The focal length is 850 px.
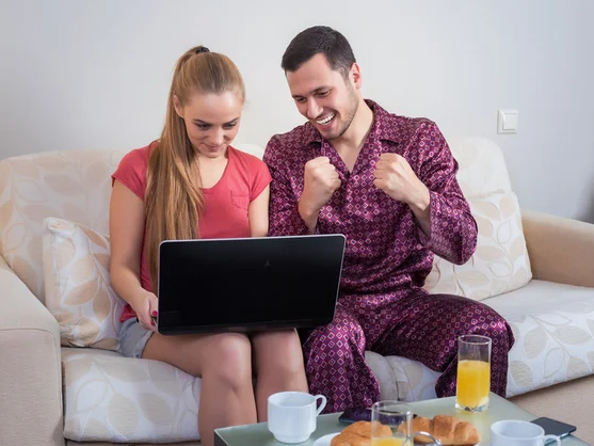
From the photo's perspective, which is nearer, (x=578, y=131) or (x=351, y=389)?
(x=351, y=389)

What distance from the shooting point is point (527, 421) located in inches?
52.7

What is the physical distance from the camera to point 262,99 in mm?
2607

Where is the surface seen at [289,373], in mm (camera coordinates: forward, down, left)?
(1726, 306, 15)

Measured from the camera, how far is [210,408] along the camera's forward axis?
5.44 feet

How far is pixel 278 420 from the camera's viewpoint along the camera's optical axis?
1345 mm

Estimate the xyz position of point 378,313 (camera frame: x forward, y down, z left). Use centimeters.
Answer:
(200, 21, -19)

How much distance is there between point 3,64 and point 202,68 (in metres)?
0.70

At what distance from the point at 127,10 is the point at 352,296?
1040mm

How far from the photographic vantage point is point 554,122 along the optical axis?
3205mm

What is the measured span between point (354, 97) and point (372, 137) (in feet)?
0.35

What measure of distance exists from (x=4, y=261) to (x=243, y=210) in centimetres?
61

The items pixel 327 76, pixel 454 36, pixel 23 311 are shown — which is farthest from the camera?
pixel 454 36

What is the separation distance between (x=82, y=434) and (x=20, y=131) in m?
1.00

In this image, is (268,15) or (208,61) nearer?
(208,61)

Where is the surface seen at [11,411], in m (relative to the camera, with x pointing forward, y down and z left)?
(1.60, 0.35, 0.54)

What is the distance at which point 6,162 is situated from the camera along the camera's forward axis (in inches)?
84.4

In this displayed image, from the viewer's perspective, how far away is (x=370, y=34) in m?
2.75

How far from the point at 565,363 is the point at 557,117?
1.40 meters

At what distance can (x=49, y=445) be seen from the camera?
1644 millimetres

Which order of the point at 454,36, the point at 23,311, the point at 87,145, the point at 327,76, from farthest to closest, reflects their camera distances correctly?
the point at 454,36, the point at 87,145, the point at 327,76, the point at 23,311

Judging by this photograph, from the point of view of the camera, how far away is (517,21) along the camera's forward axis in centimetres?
303

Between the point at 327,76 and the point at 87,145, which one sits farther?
the point at 87,145
